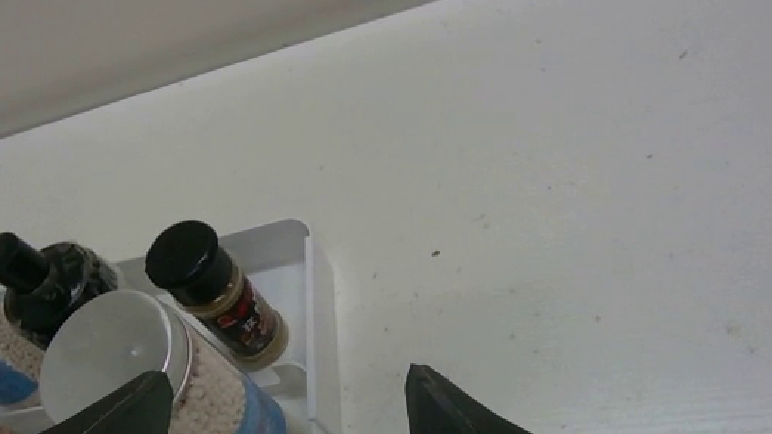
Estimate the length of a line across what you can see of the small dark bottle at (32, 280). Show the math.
Real size ≈ 4.8 cm
Edges: (4, 305), (75, 245)
Size in pixels = sqrt((75 - 4)^2 + (305 - 245)^2) = 93 px
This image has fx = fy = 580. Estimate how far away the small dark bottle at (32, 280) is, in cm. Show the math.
Depth = focal length * real size / size in pixels = 580 * 4.8 / 93 = 29.9 cm
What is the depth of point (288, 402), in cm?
34.5
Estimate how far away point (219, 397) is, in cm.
23.0
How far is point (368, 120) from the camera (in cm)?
45.0
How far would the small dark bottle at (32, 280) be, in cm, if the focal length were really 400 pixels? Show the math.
Depth = focal length * real size / size in pixels = 400 * 4.8 / 93 = 20.6 cm
